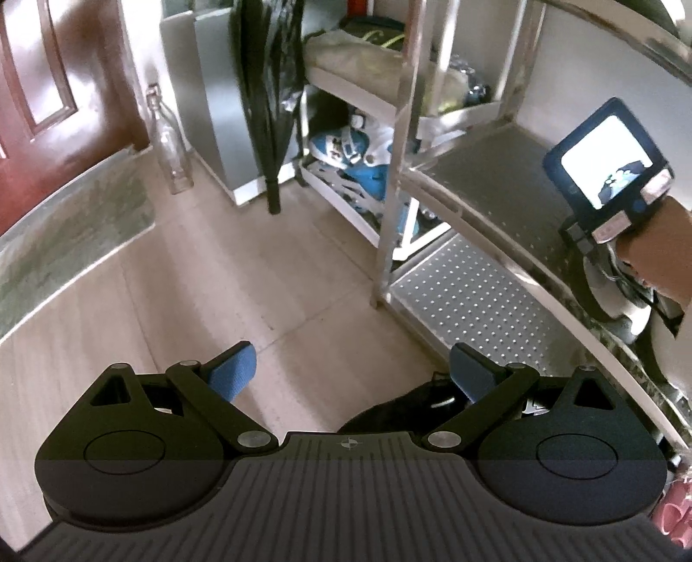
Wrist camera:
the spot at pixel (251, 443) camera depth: 6 cm
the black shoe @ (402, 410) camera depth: 43 cm
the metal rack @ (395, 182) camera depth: 38 cm
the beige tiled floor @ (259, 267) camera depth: 67 cm
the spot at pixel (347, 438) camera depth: 6 cm
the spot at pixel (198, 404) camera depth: 7 cm
